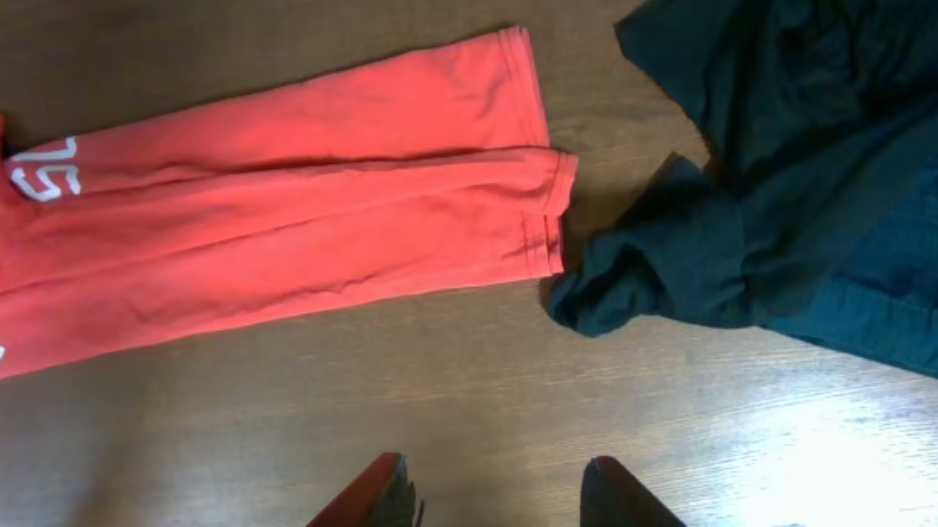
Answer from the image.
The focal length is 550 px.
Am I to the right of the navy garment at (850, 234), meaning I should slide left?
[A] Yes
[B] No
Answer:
B
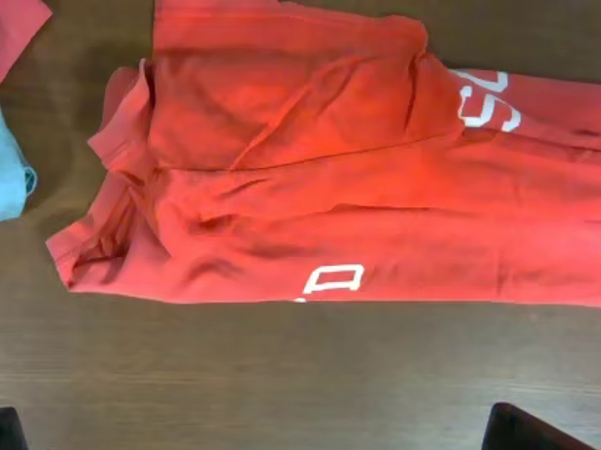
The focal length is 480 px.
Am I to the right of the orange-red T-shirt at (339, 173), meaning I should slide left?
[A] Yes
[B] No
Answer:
B
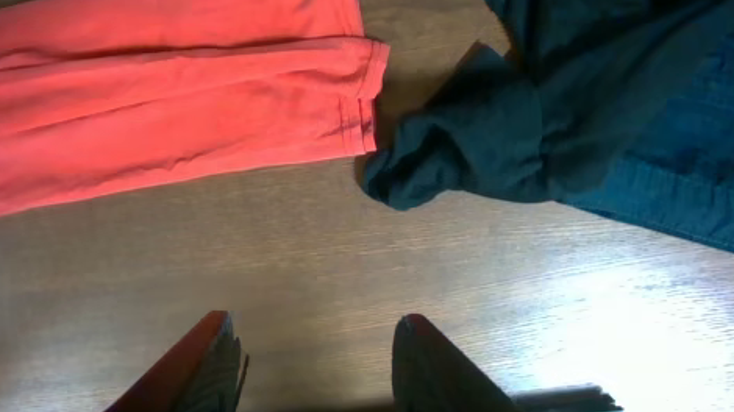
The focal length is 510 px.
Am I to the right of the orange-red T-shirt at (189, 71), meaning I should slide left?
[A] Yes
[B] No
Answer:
A
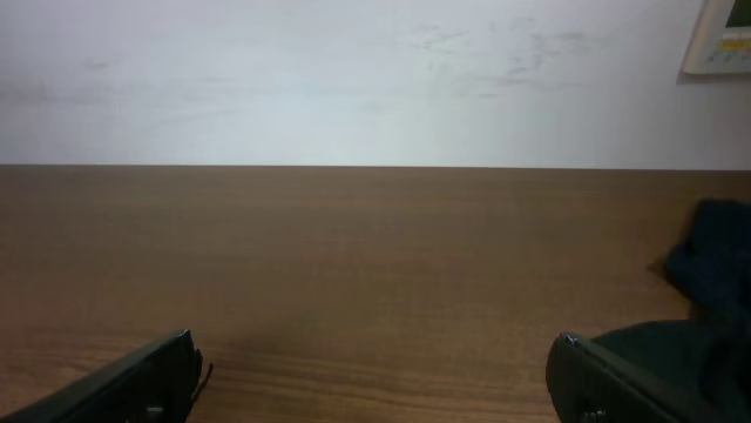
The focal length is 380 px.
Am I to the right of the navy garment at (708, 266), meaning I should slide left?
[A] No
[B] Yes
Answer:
A
